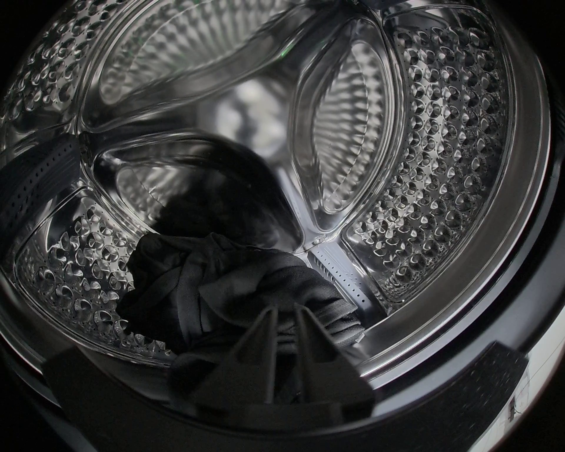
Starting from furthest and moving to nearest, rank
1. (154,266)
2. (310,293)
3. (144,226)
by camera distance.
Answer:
(144,226) → (154,266) → (310,293)

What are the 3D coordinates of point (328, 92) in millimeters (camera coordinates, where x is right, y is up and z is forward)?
(57, 166, 147)

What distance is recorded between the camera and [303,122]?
161 mm

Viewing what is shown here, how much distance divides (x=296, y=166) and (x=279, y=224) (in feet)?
0.326

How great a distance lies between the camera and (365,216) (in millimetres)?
275

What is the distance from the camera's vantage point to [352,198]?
28.1 centimetres

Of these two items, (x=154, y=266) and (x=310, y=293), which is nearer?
(x=310, y=293)

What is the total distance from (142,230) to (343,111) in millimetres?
360

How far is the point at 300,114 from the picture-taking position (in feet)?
0.504

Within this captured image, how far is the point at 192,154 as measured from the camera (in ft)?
0.515

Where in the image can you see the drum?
[441, 147]

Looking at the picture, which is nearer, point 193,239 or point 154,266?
point 154,266

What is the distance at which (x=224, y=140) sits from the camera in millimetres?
143

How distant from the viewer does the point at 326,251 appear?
27.4 centimetres

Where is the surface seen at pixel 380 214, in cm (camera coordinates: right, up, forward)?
(17.7, 2.2, 24.8)

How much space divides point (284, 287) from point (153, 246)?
19.8cm

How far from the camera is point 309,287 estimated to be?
0.413 ft

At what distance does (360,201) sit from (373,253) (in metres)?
0.105
